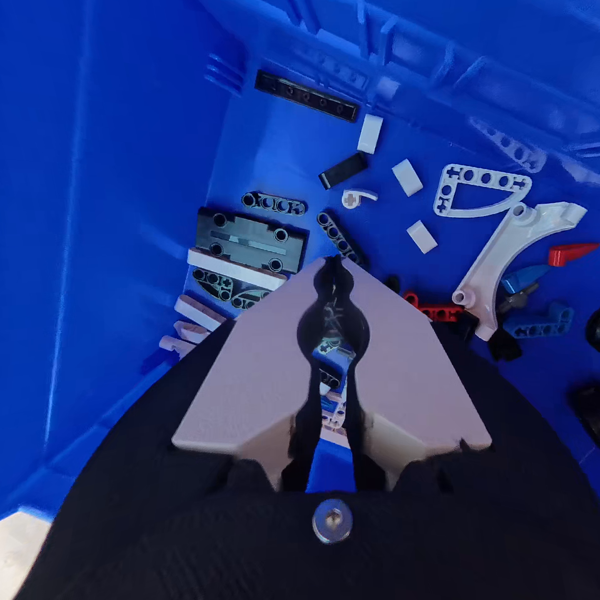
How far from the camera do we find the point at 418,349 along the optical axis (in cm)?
8.4

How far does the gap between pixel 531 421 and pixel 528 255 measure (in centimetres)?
12.0

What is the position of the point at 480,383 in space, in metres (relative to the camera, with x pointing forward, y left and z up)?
(0.074, -0.042, -0.019)

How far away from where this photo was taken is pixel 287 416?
7.0 centimetres

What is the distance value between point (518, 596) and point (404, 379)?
41 mm

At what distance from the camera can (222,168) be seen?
172 millimetres

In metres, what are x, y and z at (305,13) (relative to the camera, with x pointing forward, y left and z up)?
(0.090, -0.002, 0.078)

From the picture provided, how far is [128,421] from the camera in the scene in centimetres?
7.3

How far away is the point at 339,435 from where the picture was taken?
0.690ft

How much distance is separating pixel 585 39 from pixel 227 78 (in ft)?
0.425

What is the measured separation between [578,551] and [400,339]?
51 mm

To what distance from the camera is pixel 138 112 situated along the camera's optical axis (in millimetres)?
118

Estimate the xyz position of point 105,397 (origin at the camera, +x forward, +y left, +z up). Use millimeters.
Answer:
(183, 96, -49)

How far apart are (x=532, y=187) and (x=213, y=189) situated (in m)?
0.155

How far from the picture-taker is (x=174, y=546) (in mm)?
50

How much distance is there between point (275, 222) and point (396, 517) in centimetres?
14.9

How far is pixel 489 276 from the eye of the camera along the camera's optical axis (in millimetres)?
157

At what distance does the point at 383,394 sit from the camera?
74mm
